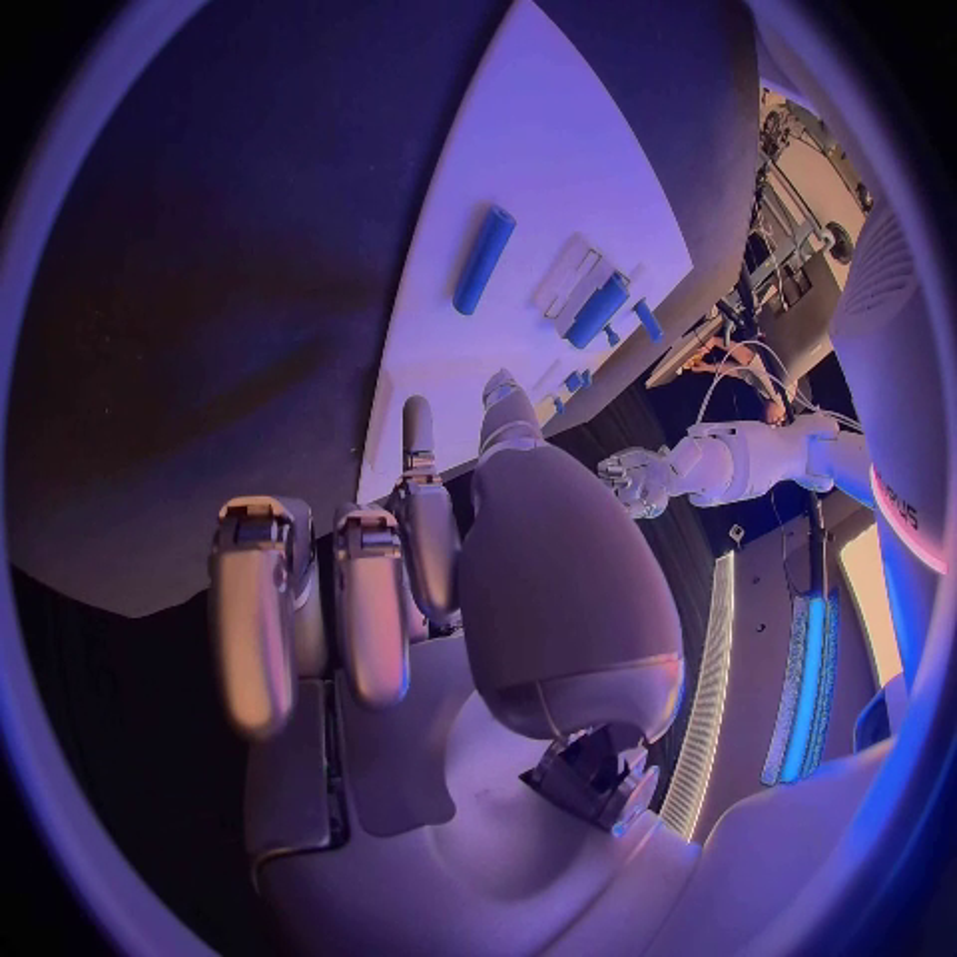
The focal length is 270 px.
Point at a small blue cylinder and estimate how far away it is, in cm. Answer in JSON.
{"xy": [497, 228], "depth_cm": 10.2}
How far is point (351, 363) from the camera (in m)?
0.15
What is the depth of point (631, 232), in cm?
15.6
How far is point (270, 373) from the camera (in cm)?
11.5
